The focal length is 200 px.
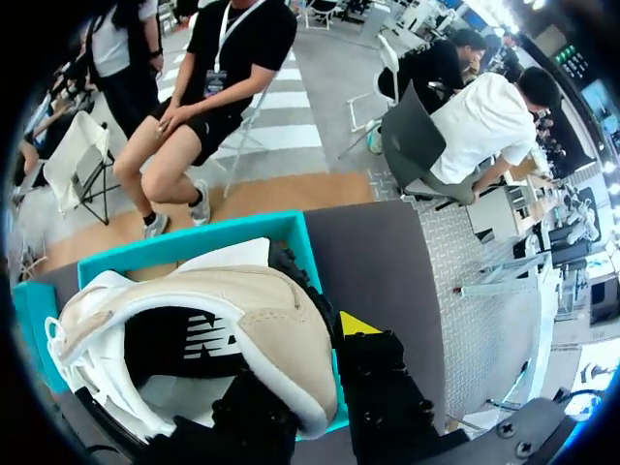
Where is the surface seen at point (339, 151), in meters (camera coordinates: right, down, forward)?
(0.114, -0.637, 1.405)

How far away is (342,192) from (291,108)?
84.2 cm

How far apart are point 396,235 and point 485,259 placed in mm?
1944

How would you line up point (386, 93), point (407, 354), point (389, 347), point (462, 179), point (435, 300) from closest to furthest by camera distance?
point (389, 347) < point (407, 354) < point (435, 300) < point (462, 179) < point (386, 93)

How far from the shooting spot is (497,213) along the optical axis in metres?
1.351

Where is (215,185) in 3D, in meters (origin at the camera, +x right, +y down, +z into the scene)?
(-0.665, -0.323, 1.097)

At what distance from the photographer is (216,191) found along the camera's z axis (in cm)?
108.4

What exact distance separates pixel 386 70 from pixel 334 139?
69.7 cm

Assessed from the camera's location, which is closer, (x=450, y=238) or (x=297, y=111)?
(x=297, y=111)

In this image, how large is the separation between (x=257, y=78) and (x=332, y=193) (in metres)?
0.860

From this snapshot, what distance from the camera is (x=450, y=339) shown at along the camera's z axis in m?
1.319

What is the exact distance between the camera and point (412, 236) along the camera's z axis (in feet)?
1.482

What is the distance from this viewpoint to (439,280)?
1397 millimetres

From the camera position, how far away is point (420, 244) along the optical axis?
1.492 feet

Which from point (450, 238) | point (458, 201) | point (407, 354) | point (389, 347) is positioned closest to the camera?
point (389, 347)

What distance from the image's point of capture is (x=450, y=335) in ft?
4.353

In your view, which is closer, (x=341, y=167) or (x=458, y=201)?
(x=458, y=201)

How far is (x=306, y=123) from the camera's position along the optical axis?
1.395 m

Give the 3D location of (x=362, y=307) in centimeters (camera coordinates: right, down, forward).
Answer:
(7.6, 13.7, 38.3)

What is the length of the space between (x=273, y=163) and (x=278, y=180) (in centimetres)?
14.2

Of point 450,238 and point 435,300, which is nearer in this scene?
point 435,300

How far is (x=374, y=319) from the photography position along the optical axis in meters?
0.383

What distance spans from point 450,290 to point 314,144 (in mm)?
1566
